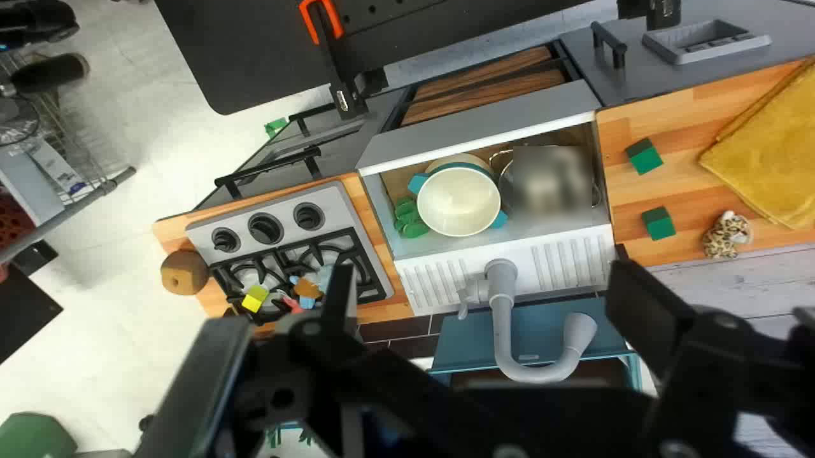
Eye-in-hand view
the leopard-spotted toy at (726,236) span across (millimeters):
43
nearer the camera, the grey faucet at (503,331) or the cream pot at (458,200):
grey faucet
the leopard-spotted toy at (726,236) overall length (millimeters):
68
